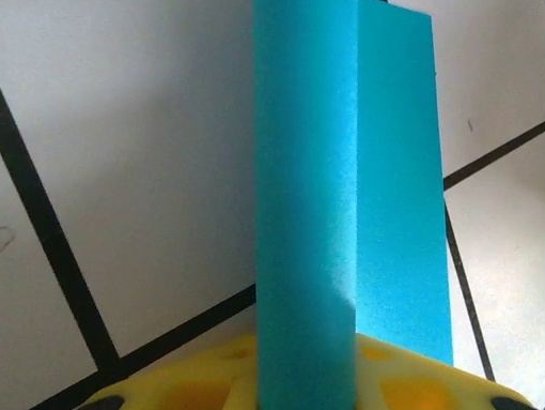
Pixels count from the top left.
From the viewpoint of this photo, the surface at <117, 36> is 83 millimeters away.
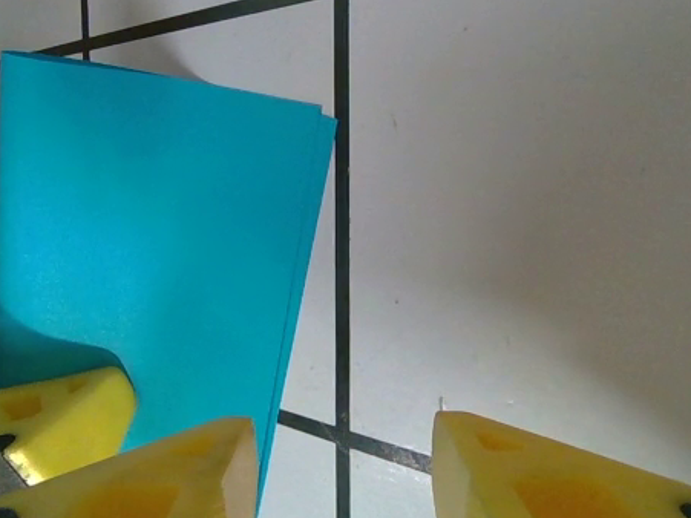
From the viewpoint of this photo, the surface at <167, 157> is 142 millimeters away.
